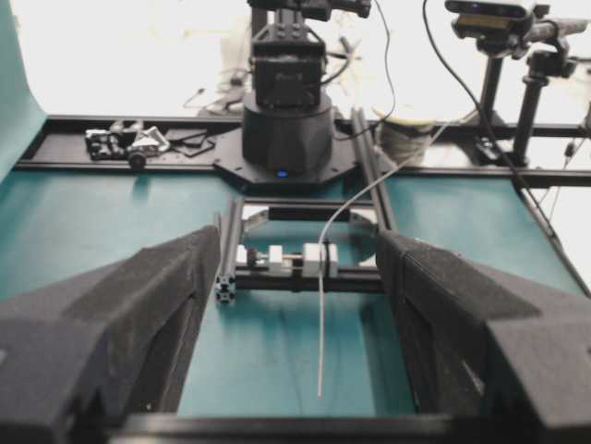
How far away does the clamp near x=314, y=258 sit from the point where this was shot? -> 56.2 centimetres.
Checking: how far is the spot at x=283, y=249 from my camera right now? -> Close to 65.9 centimetres.
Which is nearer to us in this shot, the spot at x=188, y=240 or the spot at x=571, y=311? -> It's the spot at x=571, y=311.
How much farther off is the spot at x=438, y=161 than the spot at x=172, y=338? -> Around 72.1 centimetres deeper.
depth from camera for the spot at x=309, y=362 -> Around 51.4 centimetres.
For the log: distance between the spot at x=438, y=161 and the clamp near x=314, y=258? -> Around 37.4 centimetres.
